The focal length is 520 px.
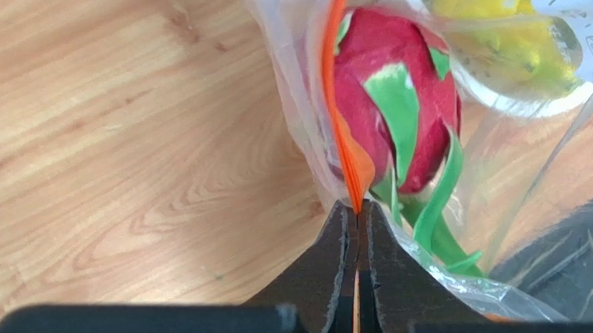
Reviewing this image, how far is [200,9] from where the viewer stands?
393 mm

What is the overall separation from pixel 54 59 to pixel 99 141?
65mm

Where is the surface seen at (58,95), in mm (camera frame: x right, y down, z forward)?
(-163, -50, 377)

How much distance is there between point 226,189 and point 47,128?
0.13 metres

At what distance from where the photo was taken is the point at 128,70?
384 millimetres

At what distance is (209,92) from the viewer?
39.0 cm

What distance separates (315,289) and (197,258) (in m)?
0.31

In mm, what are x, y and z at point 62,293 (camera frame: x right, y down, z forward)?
(-156, 85, 370)

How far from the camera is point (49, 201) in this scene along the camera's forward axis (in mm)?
373

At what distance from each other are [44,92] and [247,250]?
0.586ft

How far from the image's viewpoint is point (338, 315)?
2.98 inches

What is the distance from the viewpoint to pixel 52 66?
1.241 ft

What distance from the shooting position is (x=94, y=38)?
38.3cm

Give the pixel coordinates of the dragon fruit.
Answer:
(389, 92)

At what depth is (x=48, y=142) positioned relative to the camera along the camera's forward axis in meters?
0.38
